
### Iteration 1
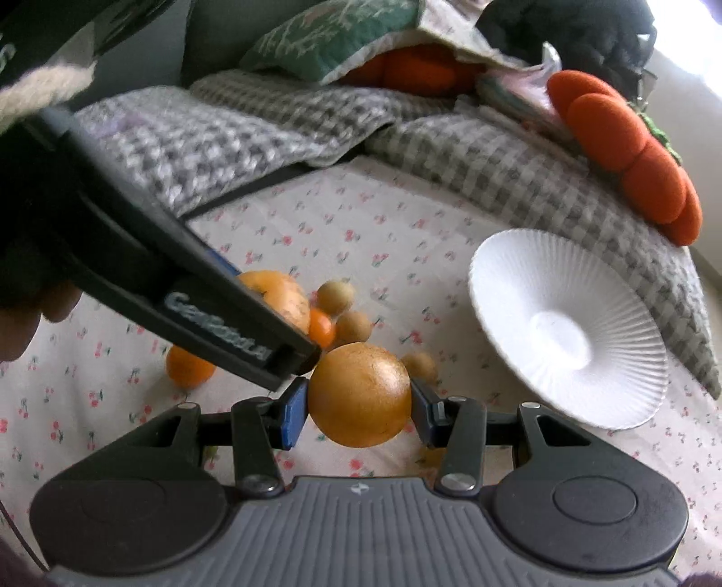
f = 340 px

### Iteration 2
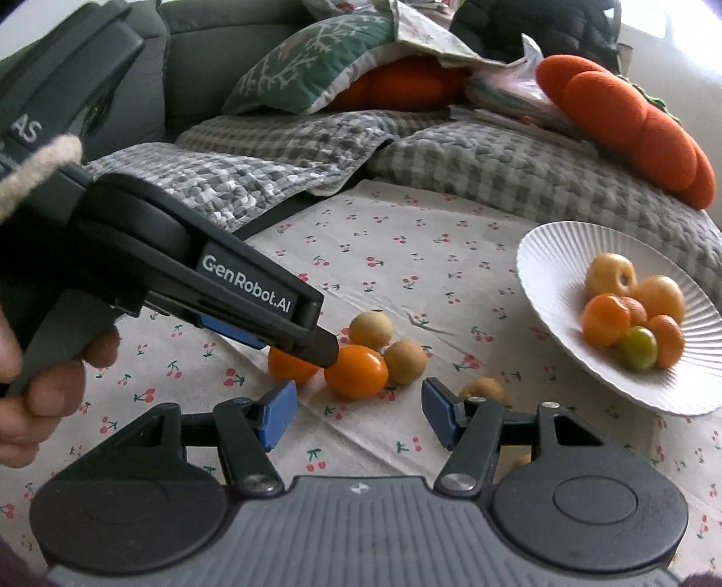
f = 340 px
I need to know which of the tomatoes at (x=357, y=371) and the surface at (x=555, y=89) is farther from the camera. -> the surface at (x=555, y=89)
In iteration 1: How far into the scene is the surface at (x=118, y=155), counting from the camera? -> 280 millimetres
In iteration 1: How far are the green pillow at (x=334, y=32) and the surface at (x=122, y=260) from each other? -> 565 millimetres
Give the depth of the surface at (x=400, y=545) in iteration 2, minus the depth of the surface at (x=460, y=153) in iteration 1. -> -345 millimetres
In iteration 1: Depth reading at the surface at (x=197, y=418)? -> 81 millimetres
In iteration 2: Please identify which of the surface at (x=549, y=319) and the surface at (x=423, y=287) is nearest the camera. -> the surface at (x=549, y=319)
